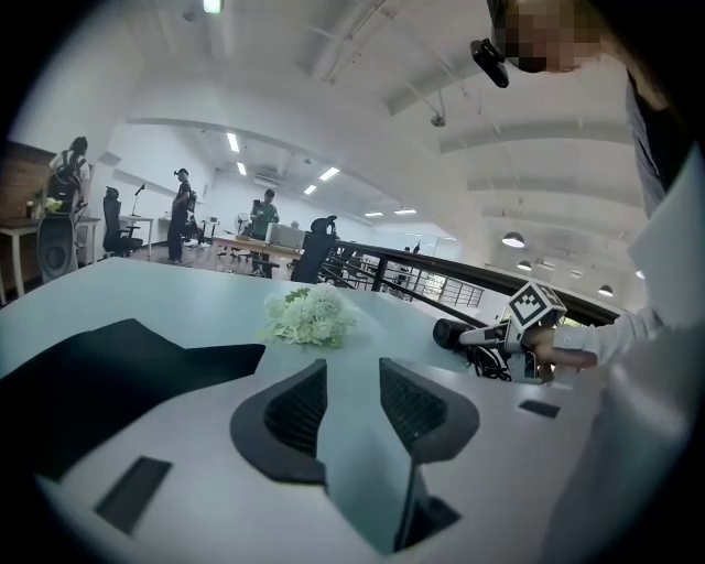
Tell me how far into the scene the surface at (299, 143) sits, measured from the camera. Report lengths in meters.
1.788m
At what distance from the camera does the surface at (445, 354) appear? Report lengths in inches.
13.8in
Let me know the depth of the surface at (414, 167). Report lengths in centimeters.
276.9cm
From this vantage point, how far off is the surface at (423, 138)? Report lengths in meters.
2.552m
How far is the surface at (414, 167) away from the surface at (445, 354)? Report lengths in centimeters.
352.3cm
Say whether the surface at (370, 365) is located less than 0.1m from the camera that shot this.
no
